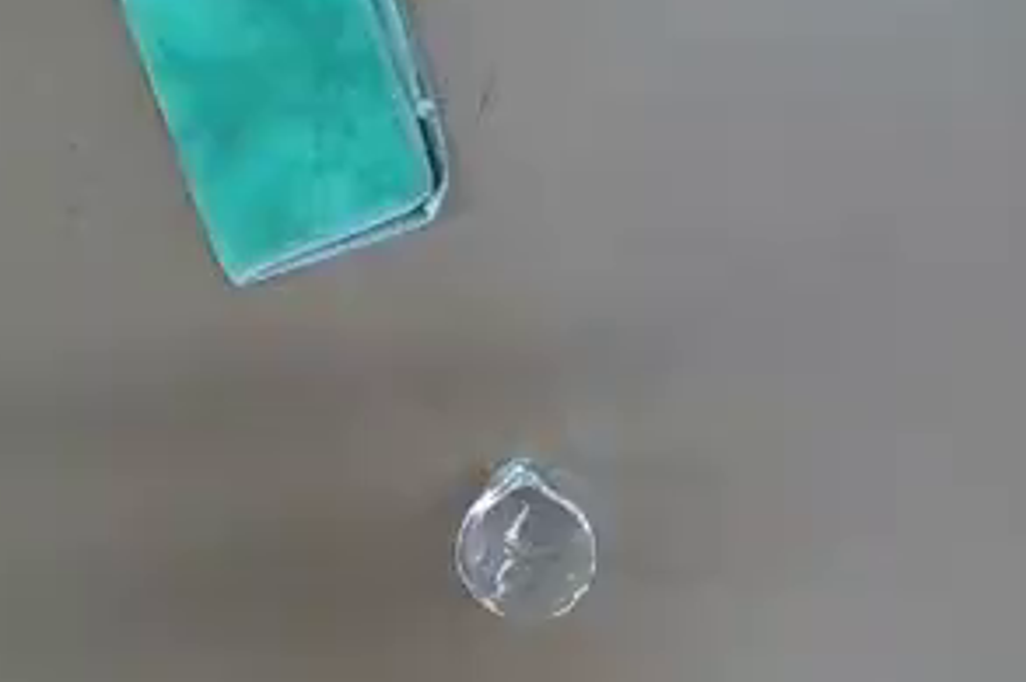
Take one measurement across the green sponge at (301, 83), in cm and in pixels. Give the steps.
Real span ≈ 11.6 cm
Opposite edges: (168, 129), (413, 45)
Apparent span = √((413 − 168)² + (129 − 45)²) = 259 px
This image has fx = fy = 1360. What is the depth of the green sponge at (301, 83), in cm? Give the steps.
Depth = focal length × real span ÷ apparent span = 1360 × 11.6 ÷ 259 = 60.9 cm
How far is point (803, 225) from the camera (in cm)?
61.9
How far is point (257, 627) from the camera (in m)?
0.658
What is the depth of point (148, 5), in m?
0.596
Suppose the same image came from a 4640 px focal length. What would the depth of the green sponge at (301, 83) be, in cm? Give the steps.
Depth = focal length × real span ÷ apparent span = 4640 × 11.6 ÷ 259 = 207.8 cm
